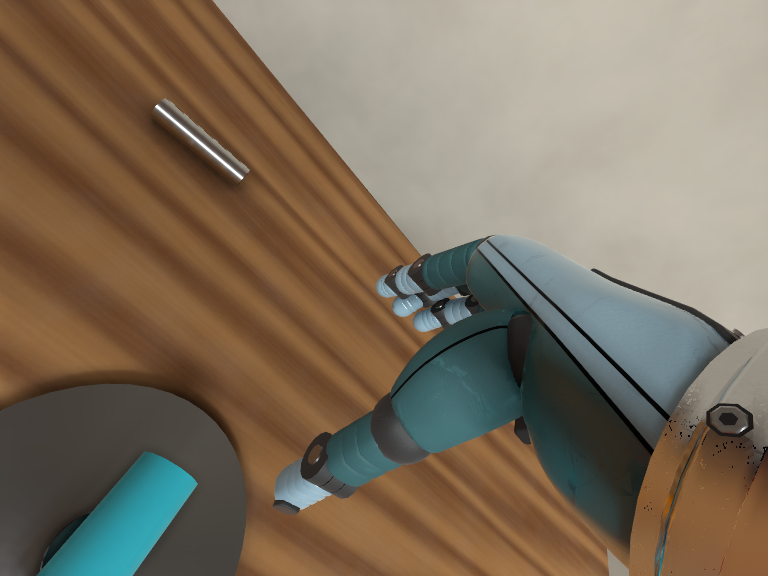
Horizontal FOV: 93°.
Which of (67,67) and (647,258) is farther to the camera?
(647,258)

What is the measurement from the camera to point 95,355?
24.0 cm

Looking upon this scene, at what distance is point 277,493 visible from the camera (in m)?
0.112

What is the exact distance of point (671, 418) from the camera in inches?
1.85

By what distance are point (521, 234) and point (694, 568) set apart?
1.055 metres

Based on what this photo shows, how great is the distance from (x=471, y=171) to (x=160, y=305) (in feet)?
2.791

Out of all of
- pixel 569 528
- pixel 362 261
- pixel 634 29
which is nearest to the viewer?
pixel 362 261

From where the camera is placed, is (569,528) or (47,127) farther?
(569,528)

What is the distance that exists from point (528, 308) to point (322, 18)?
1.020m

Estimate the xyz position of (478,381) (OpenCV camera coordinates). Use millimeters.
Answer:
(20, 20, 77)

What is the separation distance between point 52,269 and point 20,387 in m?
0.076

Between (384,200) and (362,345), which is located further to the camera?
(384,200)

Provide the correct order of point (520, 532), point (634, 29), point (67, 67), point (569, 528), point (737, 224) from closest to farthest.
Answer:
point (67, 67) → point (520, 532) → point (569, 528) → point (634, 29) → point (737, 224)

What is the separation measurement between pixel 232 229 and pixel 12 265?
6.05 inches

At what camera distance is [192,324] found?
290 mm

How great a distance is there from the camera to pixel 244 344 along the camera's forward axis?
1.031ft

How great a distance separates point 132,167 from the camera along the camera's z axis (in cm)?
30.0

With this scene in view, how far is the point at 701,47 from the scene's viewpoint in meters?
0.667

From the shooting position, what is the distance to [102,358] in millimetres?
242

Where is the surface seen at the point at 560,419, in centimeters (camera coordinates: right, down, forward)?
(3.0, 2.3, 6.2)

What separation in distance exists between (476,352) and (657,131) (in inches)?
37.45

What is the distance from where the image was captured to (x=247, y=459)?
28.3cm

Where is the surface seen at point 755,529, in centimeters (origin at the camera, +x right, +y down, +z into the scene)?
(3.3, 2.2, 3.3)
